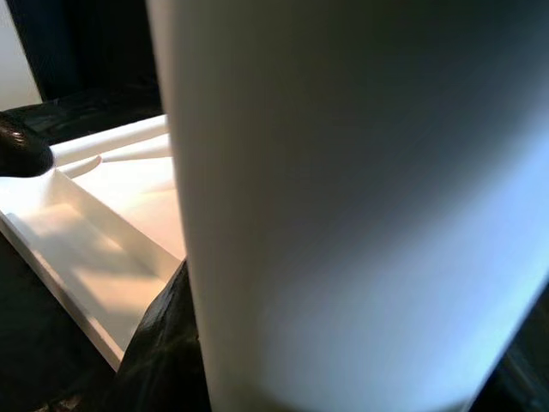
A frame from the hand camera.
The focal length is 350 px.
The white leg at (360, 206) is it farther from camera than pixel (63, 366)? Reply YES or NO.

NO

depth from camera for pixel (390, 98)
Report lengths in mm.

About 41 mm

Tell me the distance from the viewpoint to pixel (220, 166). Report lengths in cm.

About 5.0 cm

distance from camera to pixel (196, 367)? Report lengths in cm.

About 6.3 cm

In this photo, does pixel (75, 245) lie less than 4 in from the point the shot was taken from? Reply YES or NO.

NO

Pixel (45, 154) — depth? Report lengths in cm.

About 11.5 cm

